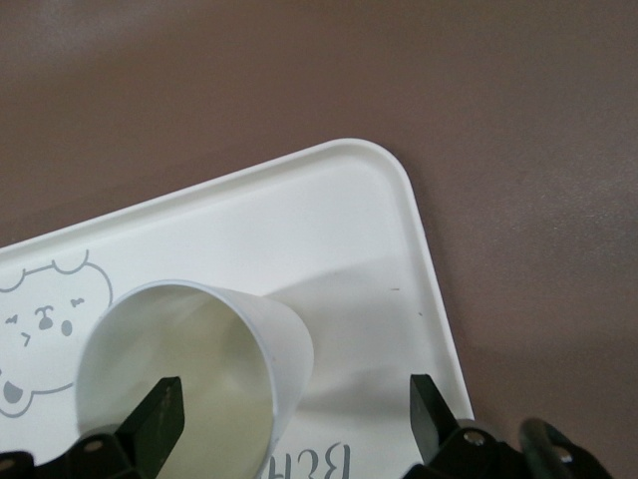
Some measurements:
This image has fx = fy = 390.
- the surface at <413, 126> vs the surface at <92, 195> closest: The surface at <413, 126>
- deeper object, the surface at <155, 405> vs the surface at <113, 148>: The surface at <113, 148>
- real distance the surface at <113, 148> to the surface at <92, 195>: 3.3 centimeters
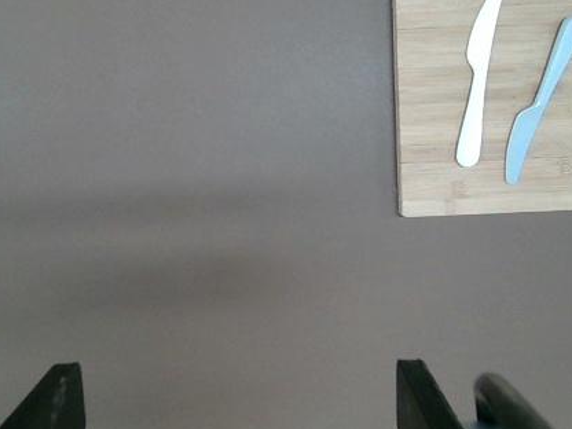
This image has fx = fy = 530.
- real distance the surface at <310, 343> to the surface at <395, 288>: 10.7 centimeters
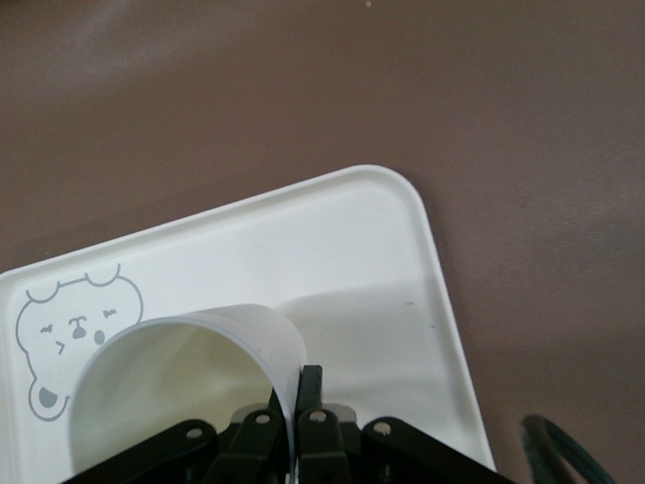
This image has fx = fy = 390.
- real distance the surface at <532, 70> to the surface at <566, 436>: 19.1 centimeters
